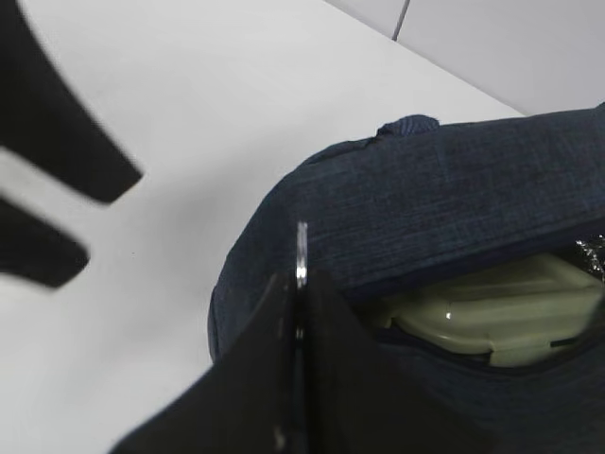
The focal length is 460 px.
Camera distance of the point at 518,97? The camera sees the point at 518,97 at a depth of 549mm.
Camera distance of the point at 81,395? The camera sees the point at 81,395 at a depth of 288mm.
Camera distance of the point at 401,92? The camera sees the point at 401,92 at a depth of 516mm.
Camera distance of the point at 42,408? The camera sees the point at 42,408 at a depth of 281mm.
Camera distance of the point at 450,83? The camera sees the point at 450,83 at a depth of 537mm.
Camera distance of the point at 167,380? The camera sees the point at 167,380 at a depth of 298mm.
